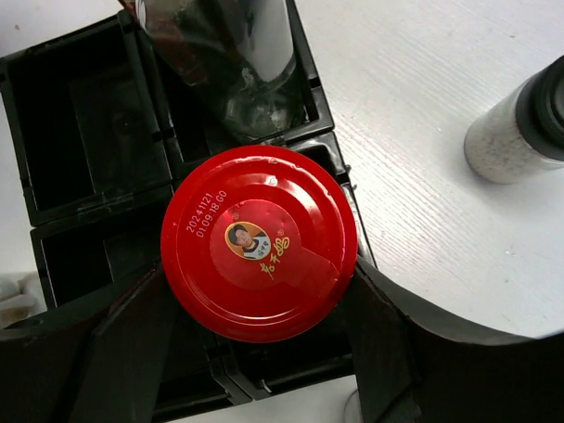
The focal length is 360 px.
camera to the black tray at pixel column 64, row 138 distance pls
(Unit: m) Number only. 0.332
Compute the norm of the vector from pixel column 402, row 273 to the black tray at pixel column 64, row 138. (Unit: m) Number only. 0.328
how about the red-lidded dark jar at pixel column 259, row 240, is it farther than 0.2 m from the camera no
